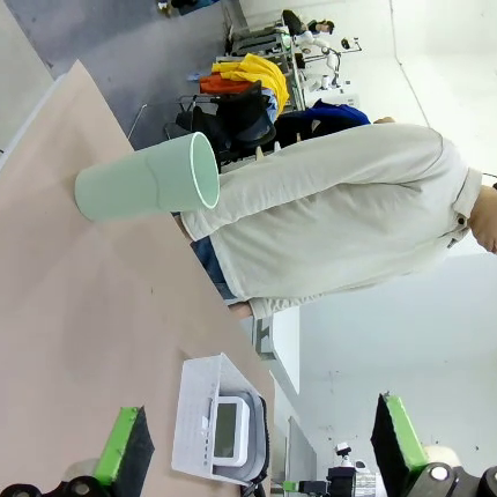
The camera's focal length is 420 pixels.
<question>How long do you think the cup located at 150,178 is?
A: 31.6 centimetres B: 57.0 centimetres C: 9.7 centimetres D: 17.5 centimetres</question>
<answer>D</answer>
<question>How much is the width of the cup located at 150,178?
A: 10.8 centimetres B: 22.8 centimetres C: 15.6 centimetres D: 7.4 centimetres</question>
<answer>D</answer>
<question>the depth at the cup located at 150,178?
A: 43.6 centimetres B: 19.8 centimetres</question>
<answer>A</answer>
